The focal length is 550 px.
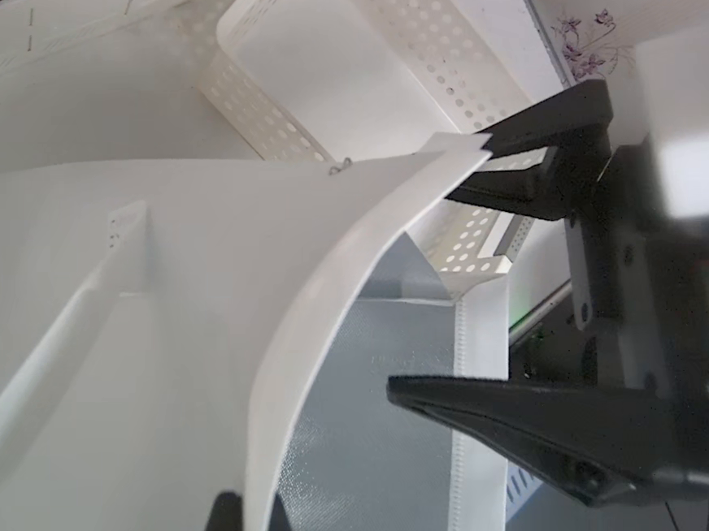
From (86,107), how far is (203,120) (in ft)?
0.31

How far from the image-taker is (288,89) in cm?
48.4

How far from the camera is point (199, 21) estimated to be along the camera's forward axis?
1.451 feet

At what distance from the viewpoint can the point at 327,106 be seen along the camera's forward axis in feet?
1.67

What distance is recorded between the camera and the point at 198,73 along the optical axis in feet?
1.44

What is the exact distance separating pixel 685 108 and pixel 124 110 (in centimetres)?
37.7

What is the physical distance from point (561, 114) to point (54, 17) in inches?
12.19

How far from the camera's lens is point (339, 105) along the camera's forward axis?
20.28 inches

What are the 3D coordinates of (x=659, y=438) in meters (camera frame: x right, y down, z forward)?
(0.080, 0.043, 0.174)

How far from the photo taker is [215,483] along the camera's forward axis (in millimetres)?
91

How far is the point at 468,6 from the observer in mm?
633

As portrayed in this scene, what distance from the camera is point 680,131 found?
130 millimetres

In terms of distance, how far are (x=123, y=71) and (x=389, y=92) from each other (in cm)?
26.4

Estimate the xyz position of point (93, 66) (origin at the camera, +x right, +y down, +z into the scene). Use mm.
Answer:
(-205, -147, 387)

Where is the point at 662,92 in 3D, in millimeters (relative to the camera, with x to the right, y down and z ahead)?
(66, -37, 134)

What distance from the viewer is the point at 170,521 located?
125mm

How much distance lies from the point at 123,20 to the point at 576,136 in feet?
1.11
